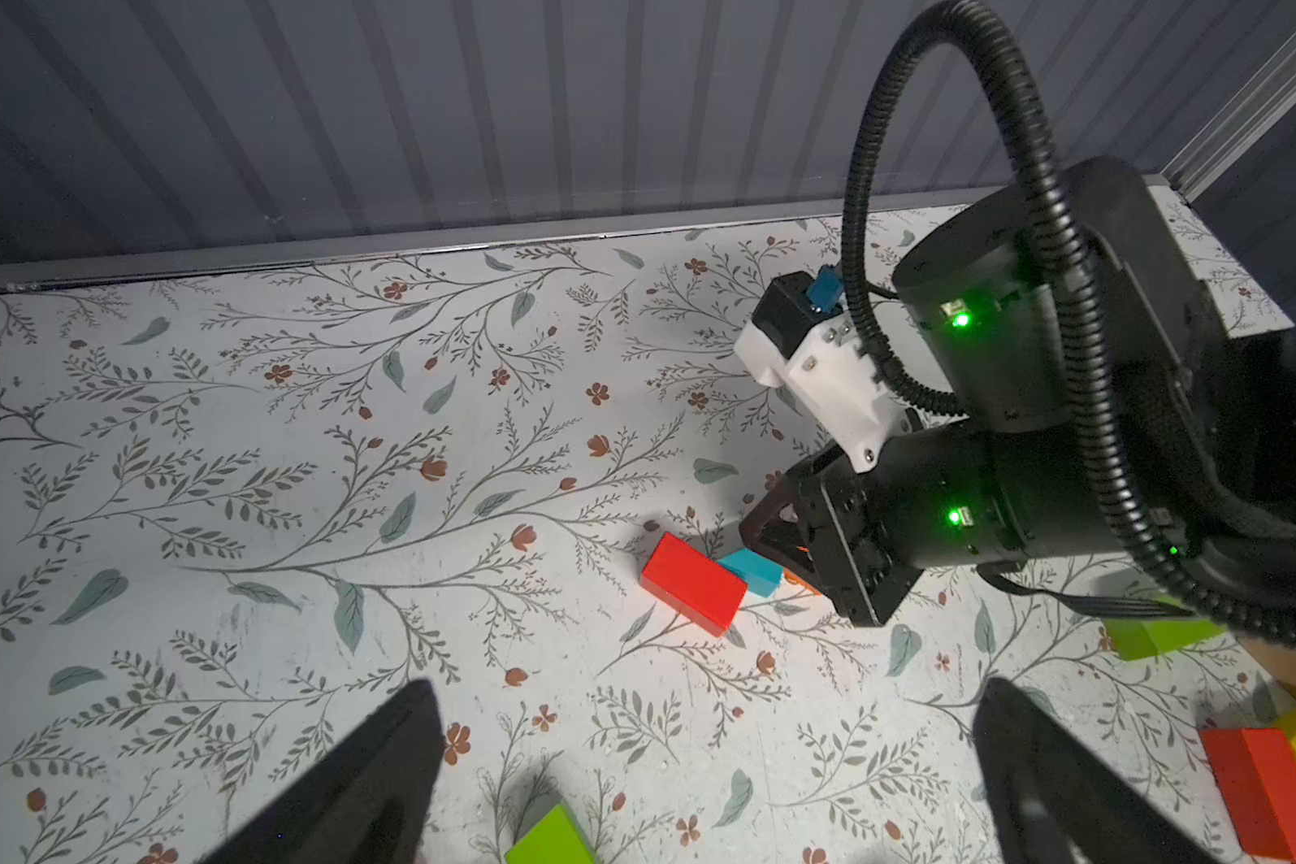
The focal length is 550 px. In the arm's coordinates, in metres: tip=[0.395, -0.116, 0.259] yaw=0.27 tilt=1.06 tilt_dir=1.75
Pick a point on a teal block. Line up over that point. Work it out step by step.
Teal block: at (745, 563)
Going straight down, the gripper lands at: (637, 758)
Gap right in the image ~ 0.058 m
Gap up in the image ~ 0.093 m
Image right, in the arm's axes = (cos(yaw), sin(yaw)) = (cos(0.27), sin(0.27)) = (0.964, 0.267)
Image up, in the arm's axes = (-sin(yaw), cos(yaw)) = (-0.267, 0.964)
Move = gap right * image right + gap up * image up = 0.058 * (0.964, 0.267) + 0.093 * (-0.267, 0.964) = (0.031, 0.105) m
Goal = tip + move = (0.395, -0.116) + (0.031, 0.105) = (0.426, -0.011) m
Length of the move = sqrt(0.031**2 + 0.105**2) = 0.109 m
Lined up before moving (within 0.02 m)? 0.109 >= 0.02, so no
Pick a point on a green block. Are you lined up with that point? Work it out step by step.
Green block: at (556, 831)
Going straight down, the gripper lands at: (637, 758)
Gap right in the image ~ -0.037 m
Gap up in the image ~ -0.028 m
Image right, in the arm's axes = (cos(yaw), sin(yaw)) = (cos(0.27), sin(0.27)) = (0.964, 0.267)
Image up, in the arm's axes = (-sin(yaw), cos(yaw)) = (-0.267, 0.964)
Move = gap right * image right + gap up * image up = -0.037 * (0.964, 0.267) + (-0.028) * (-0.267, 0.964) = (-0.028, -0.037) m
Goal = tip + move = (0.395, -0.116) + (-0.028, -0.037) = (0.367, -0.153) m
Length of the move = sqrt((-0.028)**2 + (-0.037)**2) = 0.046 m
Lined up (within 0.02 m)? 0.046 >= 0.02, so no
